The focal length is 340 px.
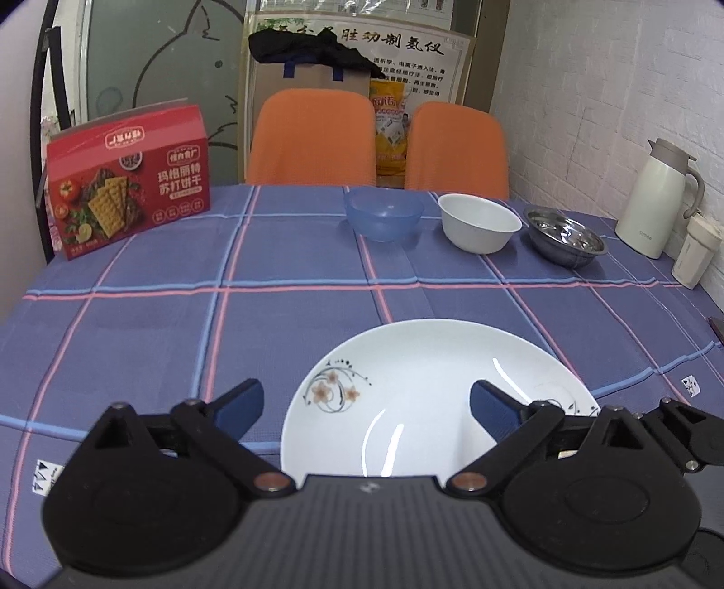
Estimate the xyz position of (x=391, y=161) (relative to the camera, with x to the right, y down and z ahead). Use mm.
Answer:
(70, -570, 1291)

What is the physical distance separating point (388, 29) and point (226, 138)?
84.4cm

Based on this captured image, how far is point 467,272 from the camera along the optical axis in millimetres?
385

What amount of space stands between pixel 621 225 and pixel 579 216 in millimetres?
108

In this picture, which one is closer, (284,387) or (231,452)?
(231,452)

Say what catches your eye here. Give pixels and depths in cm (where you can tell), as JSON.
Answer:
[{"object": "steel bowl", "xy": [564, 236]}, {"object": "cup", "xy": [695, 249]}, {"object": "white plate", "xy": [435, 390]}, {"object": "cream jug", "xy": [659, 200]}, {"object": "white bowl", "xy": [480, 222]}, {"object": "checked tabletop", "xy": [181, 317], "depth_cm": 26.6}]

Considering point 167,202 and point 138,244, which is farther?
point 167,202

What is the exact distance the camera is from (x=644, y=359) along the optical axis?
0.972ft

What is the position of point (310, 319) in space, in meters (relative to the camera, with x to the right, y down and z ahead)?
(-0.055, 0.015, 0.289)

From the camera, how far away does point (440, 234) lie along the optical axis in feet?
1.491

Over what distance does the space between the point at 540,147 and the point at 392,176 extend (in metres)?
0.605

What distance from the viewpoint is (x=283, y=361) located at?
24.7cm

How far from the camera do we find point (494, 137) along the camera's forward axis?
1.002 m

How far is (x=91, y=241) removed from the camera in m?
0.317

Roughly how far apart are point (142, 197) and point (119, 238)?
2.50 inches

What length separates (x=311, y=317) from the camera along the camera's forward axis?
29.0cm

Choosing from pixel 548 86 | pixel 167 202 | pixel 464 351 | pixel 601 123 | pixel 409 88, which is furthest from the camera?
pixel 409 88

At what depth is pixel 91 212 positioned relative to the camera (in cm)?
30.0
